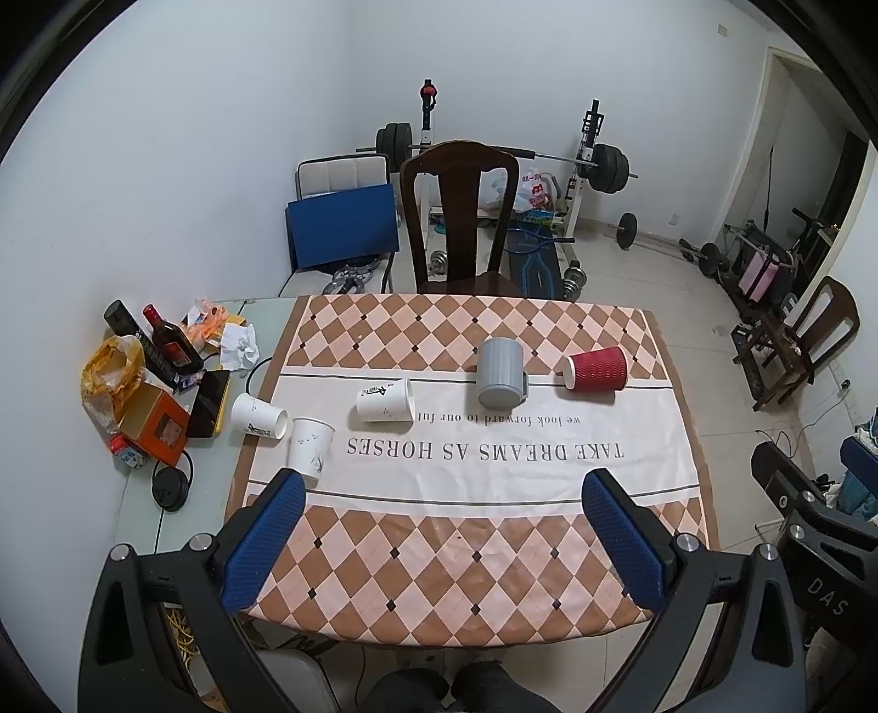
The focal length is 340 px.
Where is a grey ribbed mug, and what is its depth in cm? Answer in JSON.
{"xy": [501, 379], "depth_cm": 51.5}
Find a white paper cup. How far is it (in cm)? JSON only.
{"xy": [254, 417], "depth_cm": 48.3}
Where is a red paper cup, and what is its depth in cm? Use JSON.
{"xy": [602, 369], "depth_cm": 53.6}
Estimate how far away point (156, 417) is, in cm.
42.3
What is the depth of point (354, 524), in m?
0.446
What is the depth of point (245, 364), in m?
0.611
